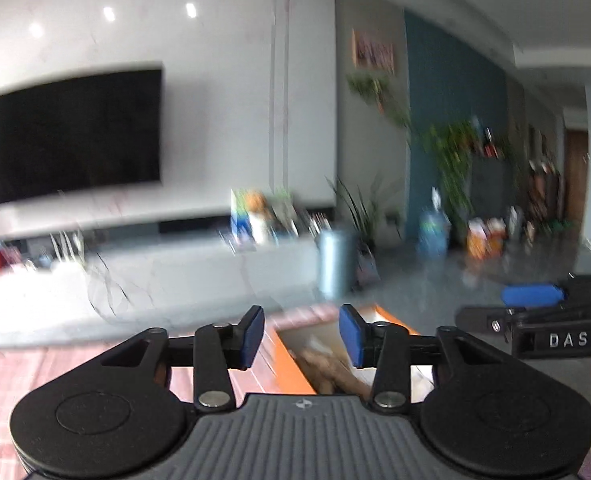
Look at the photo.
Prompt: Which is the closer of the two, the point at (367, 141) or the point at (323, 55)?
Response: Closer: the point at (323, 55)

Prompt: How far does the camera sit from the point at (266, 81)?
Response: Maybe 6 ft.

Prompt: Compared with the point at (182, 15), is the point at (438, 210) closer to the camera?
Response: nope

Prompt: Do you think the point at (388, 38) or the point at (179, 288) is closer to the camera?
Response: The point at (179, 288) is closer.

